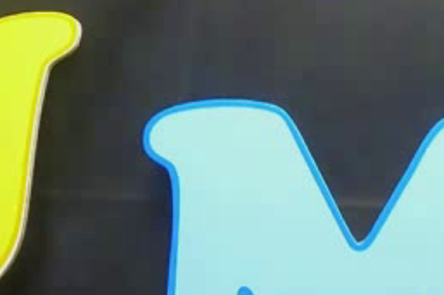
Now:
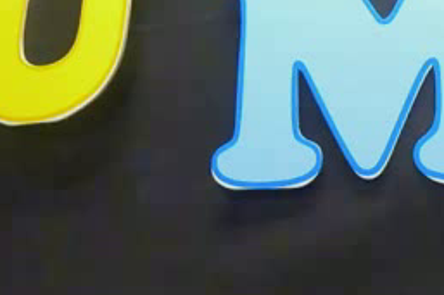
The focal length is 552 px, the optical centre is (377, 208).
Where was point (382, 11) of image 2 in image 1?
[357, 230]
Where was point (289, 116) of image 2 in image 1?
out of view
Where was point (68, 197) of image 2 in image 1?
out of view
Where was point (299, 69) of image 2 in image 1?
out of view
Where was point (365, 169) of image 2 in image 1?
out of view
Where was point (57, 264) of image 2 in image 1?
out of view
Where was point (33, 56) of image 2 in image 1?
out of view
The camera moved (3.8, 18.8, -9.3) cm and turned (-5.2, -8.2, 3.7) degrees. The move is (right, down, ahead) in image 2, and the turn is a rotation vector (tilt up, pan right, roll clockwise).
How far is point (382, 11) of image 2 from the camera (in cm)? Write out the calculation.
Same point in image 1: (357, 230)
Lens distortion: too large to triangulate
Depth ≈ 48.5 cm
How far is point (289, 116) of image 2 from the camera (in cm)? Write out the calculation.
Same point in image 1: out of view, so can't triangulate
Depth ≈ 50.6 cm
